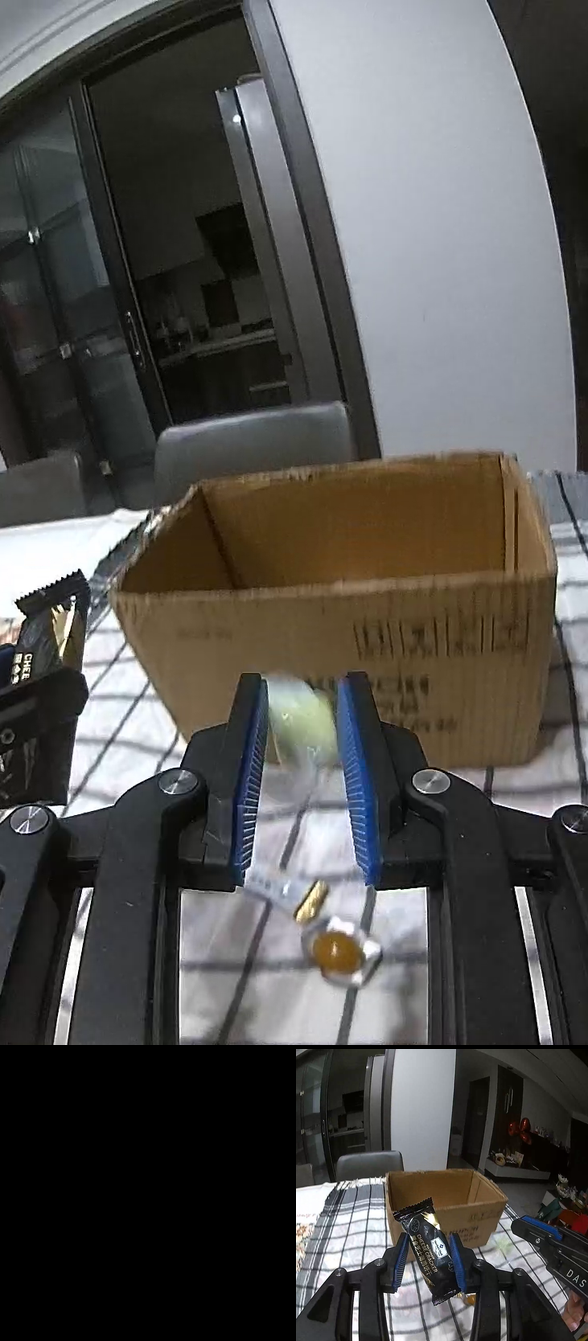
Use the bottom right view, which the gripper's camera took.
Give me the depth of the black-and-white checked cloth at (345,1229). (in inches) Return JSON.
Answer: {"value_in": 12.7}
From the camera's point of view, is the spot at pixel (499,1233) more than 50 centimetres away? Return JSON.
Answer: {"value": false}
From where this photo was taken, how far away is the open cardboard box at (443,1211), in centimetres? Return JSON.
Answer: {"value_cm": 21.5}
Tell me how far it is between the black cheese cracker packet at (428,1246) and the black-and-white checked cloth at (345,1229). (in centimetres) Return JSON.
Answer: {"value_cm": 34.4}
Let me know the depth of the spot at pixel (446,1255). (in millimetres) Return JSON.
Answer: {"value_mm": 110}
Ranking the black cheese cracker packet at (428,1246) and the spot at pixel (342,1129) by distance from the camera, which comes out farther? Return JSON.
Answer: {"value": "spot at pixel (342,1129)"}
